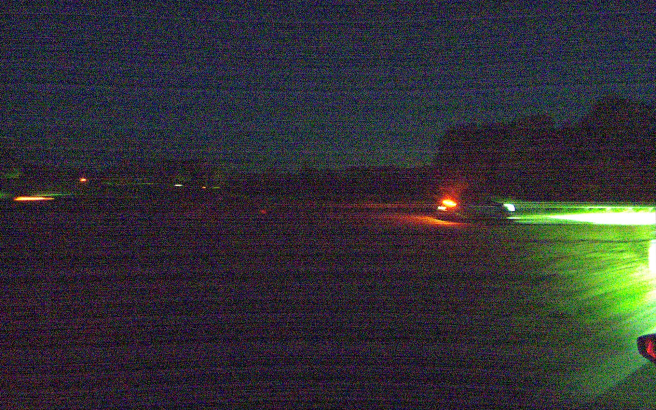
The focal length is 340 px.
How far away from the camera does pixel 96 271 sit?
22.9ft

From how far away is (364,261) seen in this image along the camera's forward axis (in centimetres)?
817

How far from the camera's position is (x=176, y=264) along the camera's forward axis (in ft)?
24.8

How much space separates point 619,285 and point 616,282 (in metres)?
0.26

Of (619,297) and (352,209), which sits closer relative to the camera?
(619,297)

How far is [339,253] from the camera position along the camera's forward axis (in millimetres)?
9318

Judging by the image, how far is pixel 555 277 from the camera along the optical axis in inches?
252

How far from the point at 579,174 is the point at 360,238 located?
166ft

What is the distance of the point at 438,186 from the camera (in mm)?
77224

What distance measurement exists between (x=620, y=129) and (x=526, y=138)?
11.2m

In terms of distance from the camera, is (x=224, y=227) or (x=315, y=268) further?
(x=224, y=227)

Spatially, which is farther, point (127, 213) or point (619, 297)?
point (127, 213)

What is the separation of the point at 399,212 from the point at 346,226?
10.5m

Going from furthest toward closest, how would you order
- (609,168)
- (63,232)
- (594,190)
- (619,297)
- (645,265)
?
(594,190) → (609,168) → (63,232) → (645,265) → (619,297)

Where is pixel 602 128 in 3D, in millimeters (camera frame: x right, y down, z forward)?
(37953, -10560, 46944)

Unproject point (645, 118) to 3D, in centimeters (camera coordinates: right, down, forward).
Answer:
(4667, -1268, 4978)

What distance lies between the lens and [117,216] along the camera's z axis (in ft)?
71.8

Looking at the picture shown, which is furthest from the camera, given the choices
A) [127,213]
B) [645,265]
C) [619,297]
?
[127,213]

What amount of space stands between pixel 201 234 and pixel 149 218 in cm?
949

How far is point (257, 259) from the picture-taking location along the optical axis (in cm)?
837

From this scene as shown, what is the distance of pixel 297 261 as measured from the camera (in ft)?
26.4

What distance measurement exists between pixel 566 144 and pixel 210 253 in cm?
5194

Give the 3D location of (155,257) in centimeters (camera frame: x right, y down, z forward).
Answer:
(-439, 120, 842)
